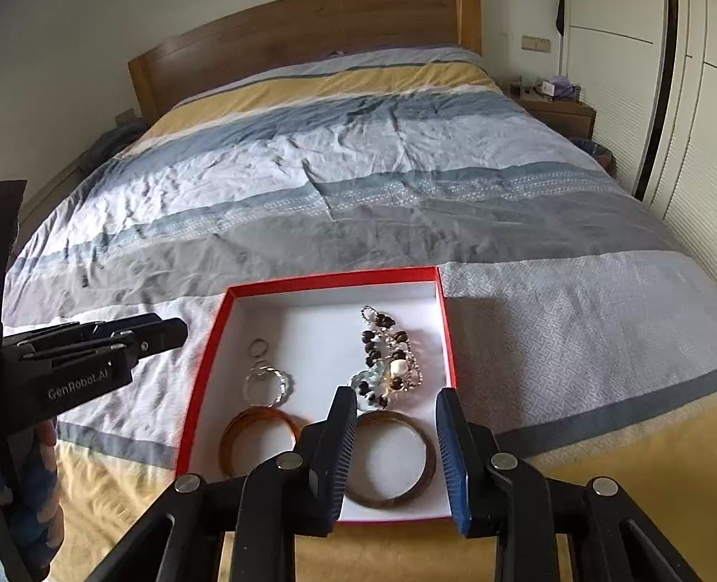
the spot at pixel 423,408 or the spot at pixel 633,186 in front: the spot at pixel 423,408
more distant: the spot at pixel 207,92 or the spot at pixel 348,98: the spot at pixel 207,92
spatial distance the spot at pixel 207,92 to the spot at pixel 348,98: 744 millimeters
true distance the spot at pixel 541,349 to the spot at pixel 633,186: 1348 millimeters
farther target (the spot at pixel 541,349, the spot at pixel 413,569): the spot at pixel 541,349
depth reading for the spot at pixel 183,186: 692 millimeters
